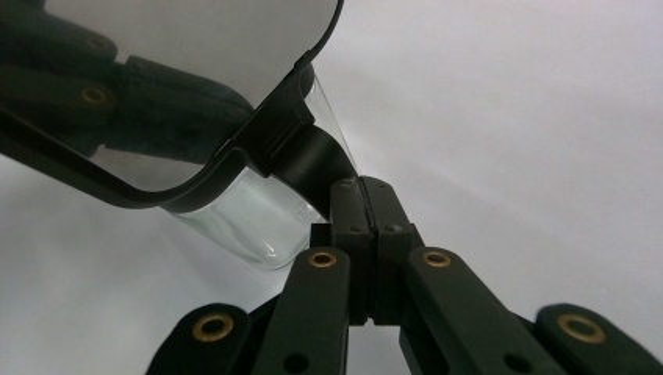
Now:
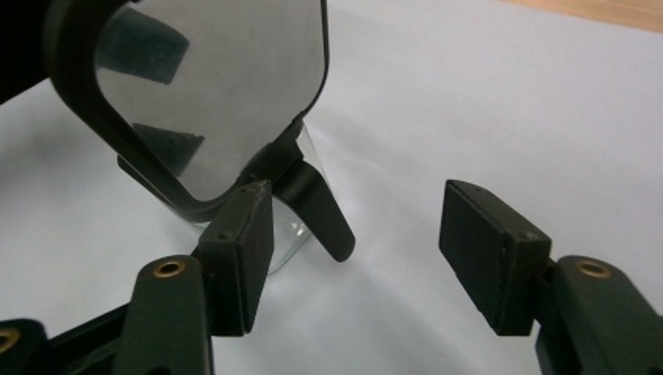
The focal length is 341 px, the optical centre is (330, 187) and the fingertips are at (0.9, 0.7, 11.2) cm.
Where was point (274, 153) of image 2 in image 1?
[269, 115]
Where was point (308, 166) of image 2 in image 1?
[322, 133]
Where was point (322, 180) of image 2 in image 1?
[342, 153]
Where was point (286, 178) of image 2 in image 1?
[291, 151]
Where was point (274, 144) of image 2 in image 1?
[268, 100]
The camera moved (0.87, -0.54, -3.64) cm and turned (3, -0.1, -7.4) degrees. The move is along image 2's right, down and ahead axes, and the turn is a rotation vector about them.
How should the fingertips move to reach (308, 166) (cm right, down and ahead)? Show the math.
In image 1: (322, 133)
Lens distortion: small
Corrected for the turn = (322, 133) rotated by (-3, 0.1, 7.4) degrees = (328, 151)
Shift in x = 328 - 308 = 20 px
Pixels from centre = 328 - 330 = -2 px
Depth = (focal length * move right - pixels from centre * move ahead) / shift = (341 * 0.87 - (-2) * (-3.64)) / 20 = (296.67 - 7.28) / 20 = 289.39 / 20 = 14.5 cm
Right of the camera = (x - centre x) * depth / focal length = (308 - 330) * 14.5 / 341 = -0.9 cm
Down from the camera = (y - centre y) * depth / focal length = (166 - 187) * 14.5 / 341 = -0.9 cm
Offset = (right, down, depth) - fingertips = (-0.9, -0.9, 14.5) - (0.9, 0.7, 11.2) = (-1.8, -1.6, 3.3) cm
Between the fingers? no
